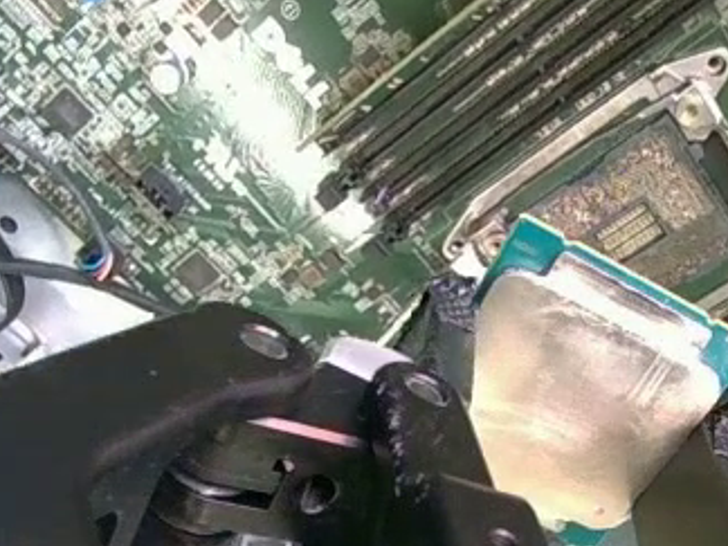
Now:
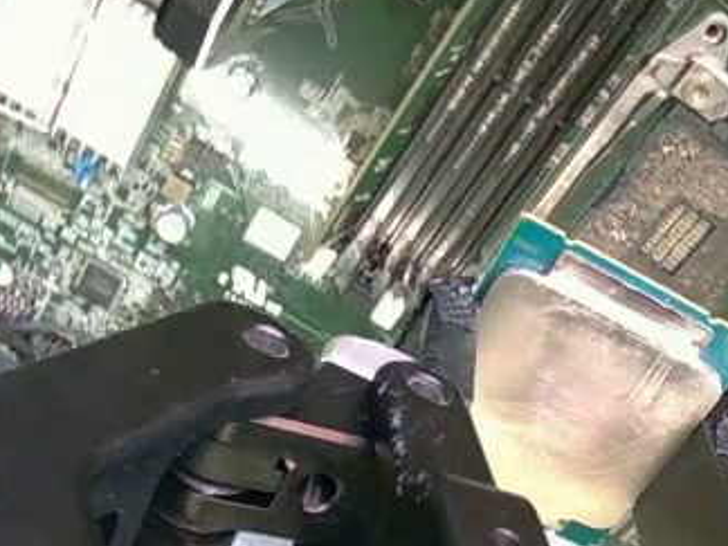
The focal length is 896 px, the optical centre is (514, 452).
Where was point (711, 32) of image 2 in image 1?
[712, 63]
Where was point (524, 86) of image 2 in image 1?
[540, 55]
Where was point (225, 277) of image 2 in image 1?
[201, 144]
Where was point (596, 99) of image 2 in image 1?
[598, 89]
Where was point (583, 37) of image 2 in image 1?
[604, 29]
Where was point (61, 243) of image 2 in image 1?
[41, 59]
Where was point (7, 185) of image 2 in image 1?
out of view
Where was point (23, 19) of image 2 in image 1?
out of view
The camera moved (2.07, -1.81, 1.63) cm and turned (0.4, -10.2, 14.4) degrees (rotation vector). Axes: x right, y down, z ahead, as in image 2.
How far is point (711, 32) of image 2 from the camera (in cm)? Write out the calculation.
Same point in image 1: (712, 63)
Lens distortion: small
Corrected for the turn = (712, 63) rotated by (-0.4, 10.2, -14.4) degrees = (775, -7)
Disparity in x = 775 - 711 = 64 px
Pixels from centre = 775 - 514 = 261 px
Depth = (focal length * move right - pixels from centre * move ahead) / disparity = (896 * 2.07 - 261 * 1.63) / 64 = (1854.72 - 425.43) / 64 = 1429.29 / 64 = 22.3 cm
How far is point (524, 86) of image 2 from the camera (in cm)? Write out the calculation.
Same point in image 1: (540, 55)
Lens distortion: small
Corrected for the turn = (540, 55) rotated by (-0.4, 10.2, -14.4) degrees = (599, 44)
Disparity in x = 599 - 524 = 75 px
Pixels from centre = 599 - 514 = 85 px
Depth = (focal length * move right - pixels from centre * move ahead) / disparity = (896 * 2.07 - 85 * 1.63) / 75 = (1854.72 - 138.55) / 75 = 1716.17 / 75 = 22.9 cm
